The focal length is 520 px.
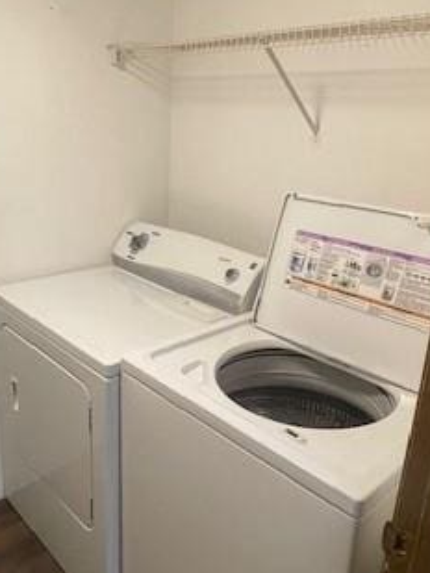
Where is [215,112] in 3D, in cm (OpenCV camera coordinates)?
(0, -77, 227)

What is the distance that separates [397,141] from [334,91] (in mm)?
305

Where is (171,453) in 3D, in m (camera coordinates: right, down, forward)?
(-0.12, 0.44, 1.37)

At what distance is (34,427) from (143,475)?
62cm

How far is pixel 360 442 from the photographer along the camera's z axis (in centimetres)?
119

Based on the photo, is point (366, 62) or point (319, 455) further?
point (366, 62)

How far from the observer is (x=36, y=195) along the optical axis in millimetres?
2084

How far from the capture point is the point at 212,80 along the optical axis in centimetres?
225

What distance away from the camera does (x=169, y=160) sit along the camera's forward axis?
254cm

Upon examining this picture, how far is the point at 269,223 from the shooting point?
2187 mm

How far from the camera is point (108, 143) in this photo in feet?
7.42

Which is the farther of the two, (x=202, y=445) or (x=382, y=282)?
(x=382, y=282)

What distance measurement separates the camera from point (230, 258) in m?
1.99

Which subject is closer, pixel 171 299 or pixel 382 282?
pixel 382 282

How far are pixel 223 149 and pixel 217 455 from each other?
1.45 m

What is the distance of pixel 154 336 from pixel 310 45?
3.89 feet

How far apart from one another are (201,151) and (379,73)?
0.88m

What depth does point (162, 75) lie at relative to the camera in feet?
7.81

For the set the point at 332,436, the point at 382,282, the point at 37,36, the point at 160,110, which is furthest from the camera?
the point at 160,110

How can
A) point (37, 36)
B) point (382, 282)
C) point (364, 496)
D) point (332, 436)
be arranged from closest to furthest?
point (364, 496) < point (332, 436) < point (382, 282) < point (37, 36)

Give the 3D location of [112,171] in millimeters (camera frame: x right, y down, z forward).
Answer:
(-473, -523, 2312)

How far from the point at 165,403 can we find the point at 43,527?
3.53ft

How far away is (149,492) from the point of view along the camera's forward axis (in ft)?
4.88
